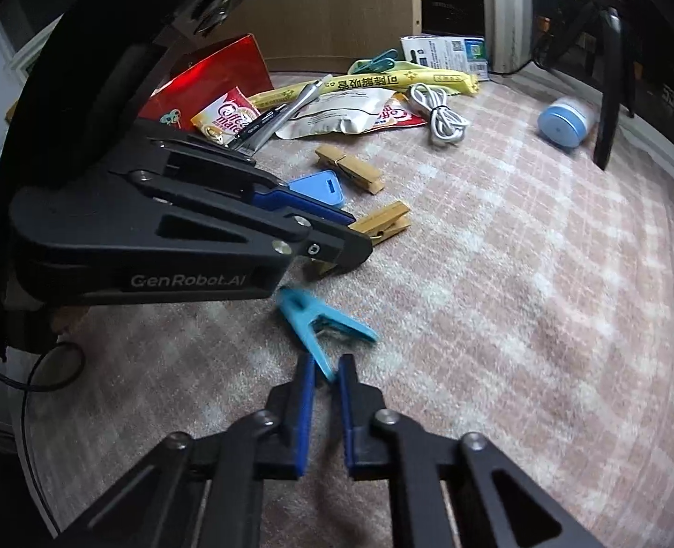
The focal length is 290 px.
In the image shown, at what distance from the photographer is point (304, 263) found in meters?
0.17

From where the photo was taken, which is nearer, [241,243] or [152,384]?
[241,243]

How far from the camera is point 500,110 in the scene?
0.706ft

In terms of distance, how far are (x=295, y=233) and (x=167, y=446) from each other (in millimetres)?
82

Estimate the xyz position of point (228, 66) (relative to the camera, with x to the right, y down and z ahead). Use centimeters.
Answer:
(-10.7, -21.3, 22.3)

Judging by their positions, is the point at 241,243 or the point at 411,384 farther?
the point at 411,384

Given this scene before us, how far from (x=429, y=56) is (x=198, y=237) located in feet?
0.94

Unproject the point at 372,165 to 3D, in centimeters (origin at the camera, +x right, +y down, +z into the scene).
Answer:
(2.6, -7.8, 19.7)

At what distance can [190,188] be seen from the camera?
8.7cm

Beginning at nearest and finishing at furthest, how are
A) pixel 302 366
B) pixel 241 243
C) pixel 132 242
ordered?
1. pixel 132 242
2. pixel 241 243
3. pixel 302 366

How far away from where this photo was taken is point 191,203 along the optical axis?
0.08m

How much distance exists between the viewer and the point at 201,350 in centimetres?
14.9

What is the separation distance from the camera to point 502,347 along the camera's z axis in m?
0.12

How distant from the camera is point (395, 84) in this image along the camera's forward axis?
0.784ft

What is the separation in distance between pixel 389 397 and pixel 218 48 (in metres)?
0.41

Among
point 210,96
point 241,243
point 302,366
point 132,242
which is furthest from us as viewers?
point 210,96

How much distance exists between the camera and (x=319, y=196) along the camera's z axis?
18.6 centimetres

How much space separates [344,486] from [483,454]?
2.76 inches

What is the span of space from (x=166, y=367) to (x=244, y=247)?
0.12 m

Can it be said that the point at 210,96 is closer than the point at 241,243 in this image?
No

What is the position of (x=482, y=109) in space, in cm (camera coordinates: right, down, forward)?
(14.0, -15.9, 21.9)

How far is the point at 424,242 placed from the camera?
6.17 inches

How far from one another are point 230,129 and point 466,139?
8.43 inches
